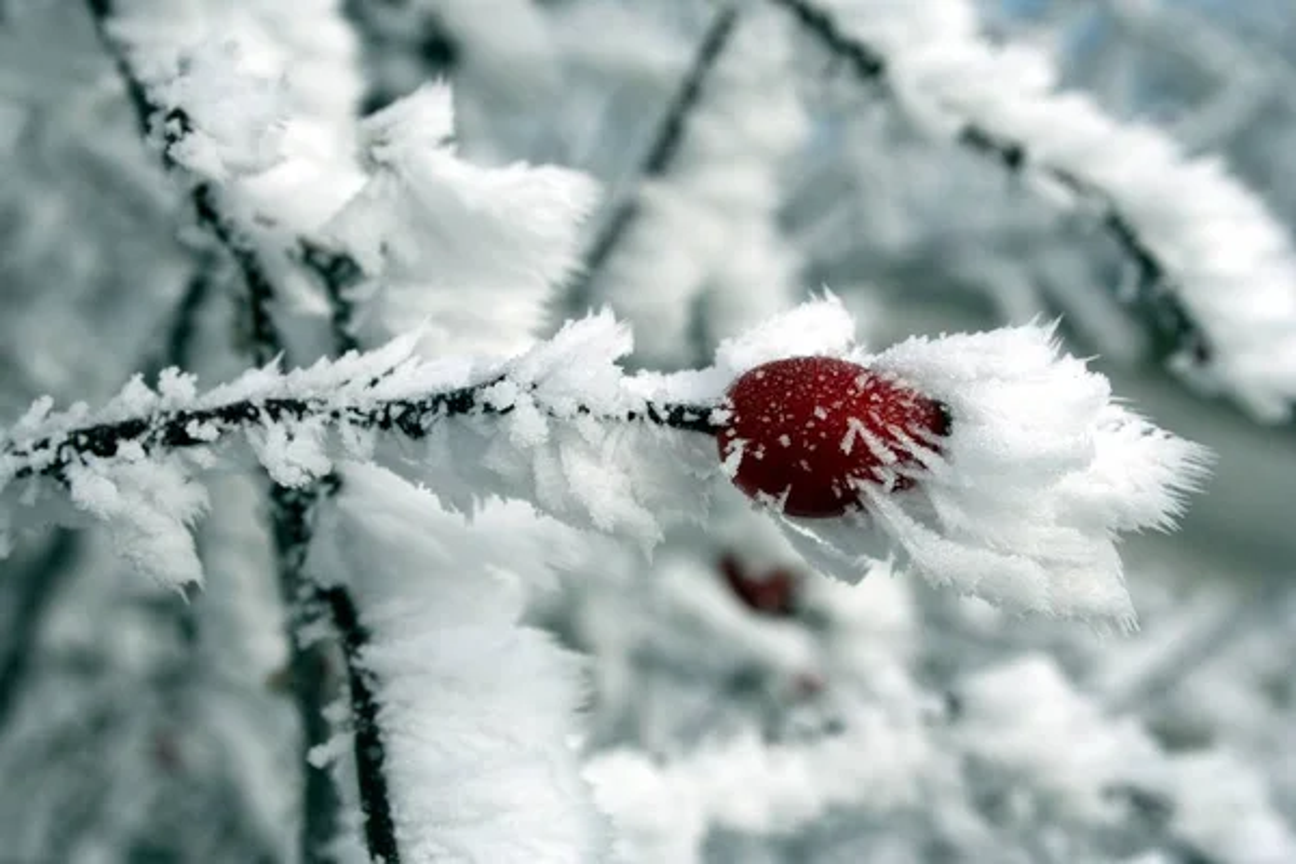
What's the red rosehip berry at (824, 433)'s width, in cm?
Answer: 1.0 centimetres.
Give me the longest visible dimension of the red rosehip berry at (824, 433). Use cm.
Answer: 1.5 centimetres.
